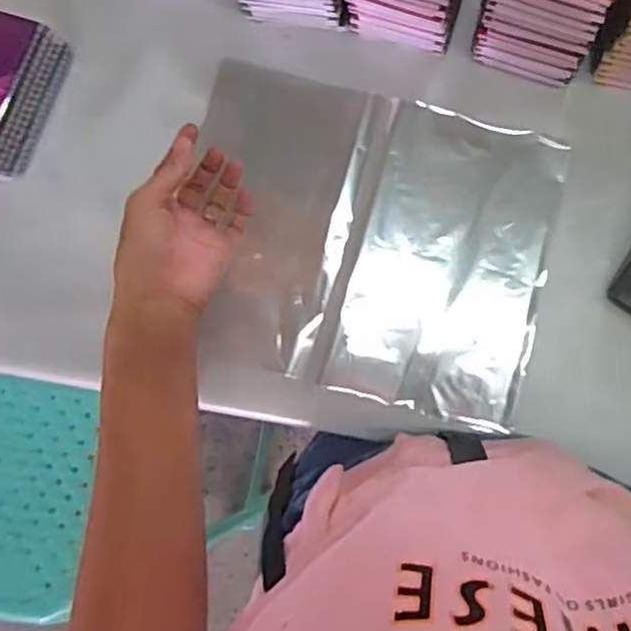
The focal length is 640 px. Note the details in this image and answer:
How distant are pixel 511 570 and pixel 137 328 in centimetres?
24.1

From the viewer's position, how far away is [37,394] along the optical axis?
0.86 metres

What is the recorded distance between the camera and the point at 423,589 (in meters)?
0.27

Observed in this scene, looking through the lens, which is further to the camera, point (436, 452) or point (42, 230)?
point (42, 230)

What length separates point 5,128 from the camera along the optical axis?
1.842 feet

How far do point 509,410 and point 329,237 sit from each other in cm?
20.8

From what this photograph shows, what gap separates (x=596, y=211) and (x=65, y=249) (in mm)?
473

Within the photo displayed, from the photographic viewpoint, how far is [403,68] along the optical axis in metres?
0.55

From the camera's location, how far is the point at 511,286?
0.53 meters

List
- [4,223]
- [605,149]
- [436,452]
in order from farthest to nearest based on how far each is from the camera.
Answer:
[4,223], [605,149], [436,452]

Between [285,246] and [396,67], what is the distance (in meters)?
0.19

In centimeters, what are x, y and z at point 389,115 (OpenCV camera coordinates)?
(6.6, -17.8, 54.8)

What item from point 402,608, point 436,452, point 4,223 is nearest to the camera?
point 402,608

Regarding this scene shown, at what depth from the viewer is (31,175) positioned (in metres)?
0.59

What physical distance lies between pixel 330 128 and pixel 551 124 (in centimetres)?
19.8

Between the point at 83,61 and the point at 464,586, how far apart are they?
1.746 ft

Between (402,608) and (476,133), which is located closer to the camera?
(402,608)

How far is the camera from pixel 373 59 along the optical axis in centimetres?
55.0

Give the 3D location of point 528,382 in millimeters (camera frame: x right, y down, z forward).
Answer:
(177, 53, 528)

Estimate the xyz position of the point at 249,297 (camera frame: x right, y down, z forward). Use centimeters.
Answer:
(-5.0, -2.1, 56.5)

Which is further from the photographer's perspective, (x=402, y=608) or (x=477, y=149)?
(x=477, y=149)

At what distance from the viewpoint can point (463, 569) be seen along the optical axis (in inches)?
10.85

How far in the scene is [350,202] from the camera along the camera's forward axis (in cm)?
56.1
